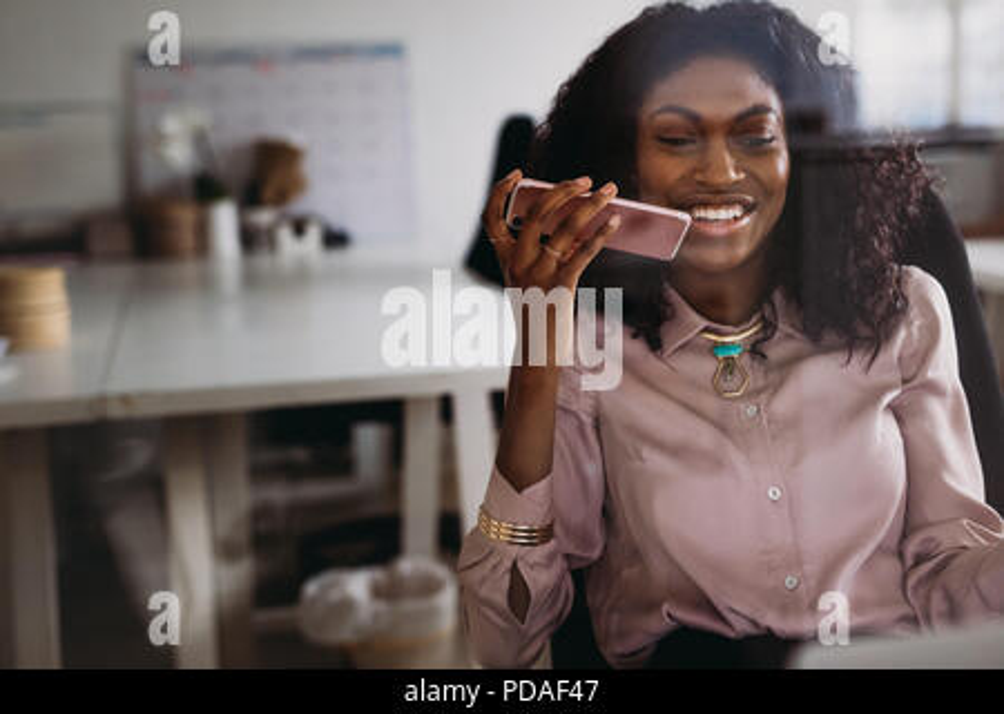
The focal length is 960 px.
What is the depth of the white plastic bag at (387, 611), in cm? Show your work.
Opposite edges: (296, 611), (458, 611)
True span ≈ 26.3 cm
Apparent span = 458 − 296 = 162 px
Depth = focal length × true span / apparent span = 960 × 26.3 / 162 = 155.9 cm
